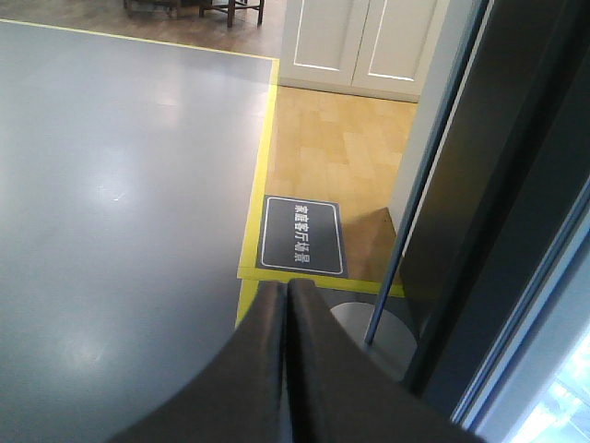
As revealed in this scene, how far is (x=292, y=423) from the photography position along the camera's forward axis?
4.56 inches

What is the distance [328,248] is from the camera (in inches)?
63.52

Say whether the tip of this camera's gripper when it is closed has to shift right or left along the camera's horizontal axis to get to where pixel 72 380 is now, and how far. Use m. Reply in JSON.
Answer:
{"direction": "left", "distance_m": 0.502}

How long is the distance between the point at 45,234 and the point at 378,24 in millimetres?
2288

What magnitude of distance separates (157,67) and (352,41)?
1.299 metres

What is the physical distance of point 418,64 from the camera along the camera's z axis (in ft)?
9.807

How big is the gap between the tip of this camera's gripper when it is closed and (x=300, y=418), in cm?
3.3

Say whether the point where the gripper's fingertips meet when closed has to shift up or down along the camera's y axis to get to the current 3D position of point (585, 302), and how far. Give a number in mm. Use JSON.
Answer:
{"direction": "down", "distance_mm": 43}

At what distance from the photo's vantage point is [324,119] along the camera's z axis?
8.724ft

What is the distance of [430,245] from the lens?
1306mm

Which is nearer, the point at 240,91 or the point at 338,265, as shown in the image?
the point at 338,265

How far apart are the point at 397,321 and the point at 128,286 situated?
2.610 ft

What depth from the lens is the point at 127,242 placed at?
1523mm

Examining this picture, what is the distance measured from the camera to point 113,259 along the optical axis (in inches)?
56.92

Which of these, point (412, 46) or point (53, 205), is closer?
point (53, 205)

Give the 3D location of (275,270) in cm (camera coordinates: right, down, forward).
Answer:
(-3.1, 22.5, 148.1)

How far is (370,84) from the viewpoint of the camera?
3.070 metres

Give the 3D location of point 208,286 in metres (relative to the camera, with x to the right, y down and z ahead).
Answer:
(-0.231, 0.259, 1.389)

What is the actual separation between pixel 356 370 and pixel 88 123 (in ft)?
7.916

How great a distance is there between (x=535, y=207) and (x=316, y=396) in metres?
0.312

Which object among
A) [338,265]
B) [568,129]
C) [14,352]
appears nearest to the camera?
[568,129]

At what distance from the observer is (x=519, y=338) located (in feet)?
1.228

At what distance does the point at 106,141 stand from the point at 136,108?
412 millimetres

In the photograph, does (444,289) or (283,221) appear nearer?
(444,289)

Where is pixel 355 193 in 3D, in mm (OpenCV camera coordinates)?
(306, -36, 1969)

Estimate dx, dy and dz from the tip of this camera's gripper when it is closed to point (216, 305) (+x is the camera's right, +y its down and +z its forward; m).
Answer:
(-0.199, 0.273, 1.206)

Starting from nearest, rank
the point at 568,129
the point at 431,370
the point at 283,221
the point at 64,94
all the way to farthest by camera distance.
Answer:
the point at 568,129
the point at 431,370
the point at 283,221
the point at 64,94
